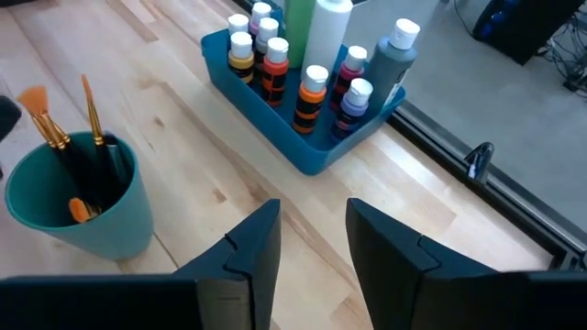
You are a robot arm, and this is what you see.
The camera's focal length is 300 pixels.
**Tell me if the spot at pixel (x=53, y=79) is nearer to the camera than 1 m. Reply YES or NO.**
YES

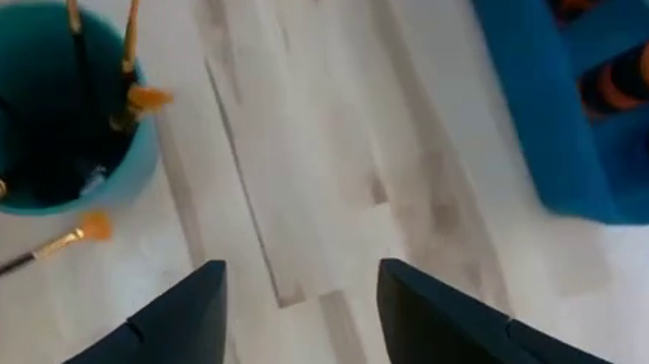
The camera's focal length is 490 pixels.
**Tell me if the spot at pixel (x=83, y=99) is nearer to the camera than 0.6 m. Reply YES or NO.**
YES

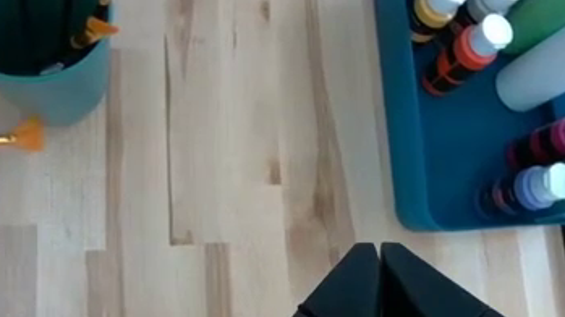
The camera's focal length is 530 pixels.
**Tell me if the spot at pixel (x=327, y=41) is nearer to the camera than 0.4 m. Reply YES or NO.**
NO

